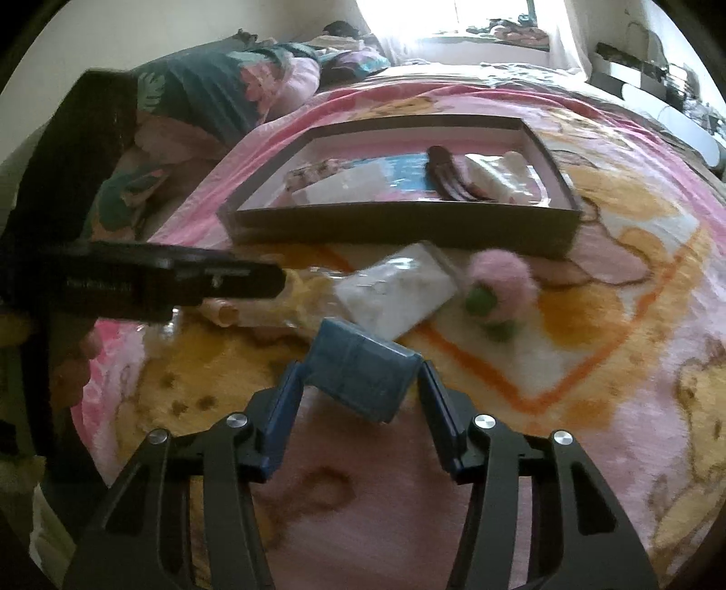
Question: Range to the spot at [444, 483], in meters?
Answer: 0.092 meters.

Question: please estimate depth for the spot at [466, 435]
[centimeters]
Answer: 7.0 centimeters.

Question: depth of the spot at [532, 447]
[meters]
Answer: 0.065 meters.

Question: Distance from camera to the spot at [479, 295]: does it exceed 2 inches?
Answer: Yes.

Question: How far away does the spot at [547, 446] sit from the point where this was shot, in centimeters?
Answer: 6.1 centimeters.

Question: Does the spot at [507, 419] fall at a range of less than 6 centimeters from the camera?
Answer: No.

